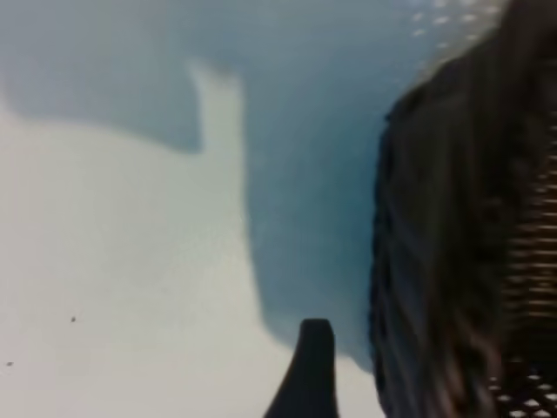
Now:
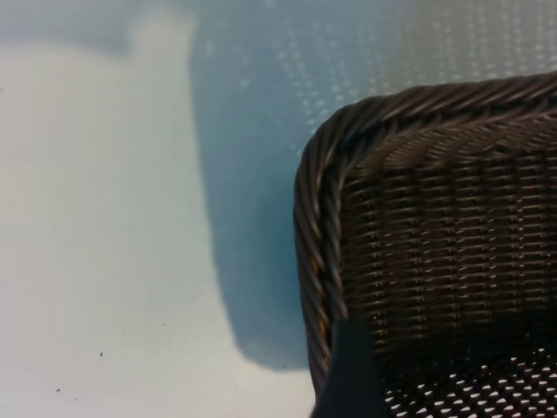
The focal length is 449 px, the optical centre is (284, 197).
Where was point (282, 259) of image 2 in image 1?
[353, 250]
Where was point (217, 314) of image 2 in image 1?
[245, 323]
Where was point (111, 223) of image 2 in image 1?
[86, 170]
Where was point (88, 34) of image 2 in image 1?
out of view
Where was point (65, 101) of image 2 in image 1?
out of view
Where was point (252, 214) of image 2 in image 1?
[320, 177]
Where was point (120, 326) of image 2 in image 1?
[94, 334]
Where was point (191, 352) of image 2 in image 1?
[202, 373]
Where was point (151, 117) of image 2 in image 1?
out of view
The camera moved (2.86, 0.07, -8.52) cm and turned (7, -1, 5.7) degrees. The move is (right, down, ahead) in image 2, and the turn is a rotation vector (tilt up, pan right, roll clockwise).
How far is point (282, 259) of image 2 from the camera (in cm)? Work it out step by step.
Same point in image 1: (353, 250)
Lens distortion: small
With the camera's turn undone = (353, 250) rotated by (-7, 1, -5.7) degrees = (370, 299)
Parallax in x = 370 - 282 = 88 px
Pixels from centre = 370 - 284 = 86 px
Depth = (focal length × move right - pixels from centre × move ahead) / parallax = (449 × 2.86 - 86 × (-8.52)) / 88 = (1284.14 - (-732.72)) / 88 = 2016.86 / 88 = 22.9 cm
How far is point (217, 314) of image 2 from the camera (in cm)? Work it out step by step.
Same point in image 1: (245, 323)
Lens distortion: small
With the camera's turn undone = (245, 323) rotated by (-7, 1, -5.7) degrees = (267, 387)
Parallax in y = 387 - 314 = 73 px
Pixels from centre = 387 - 197 = 190 px
Depth = (focal length × move down - pixels from centre × move ahead) / parallax = (449 × 0.07 - 190 × (-8.52)) / 73 = (31.43 - (-1618.8)) / 73 = 1650.23 / 73 = 22.6 cm
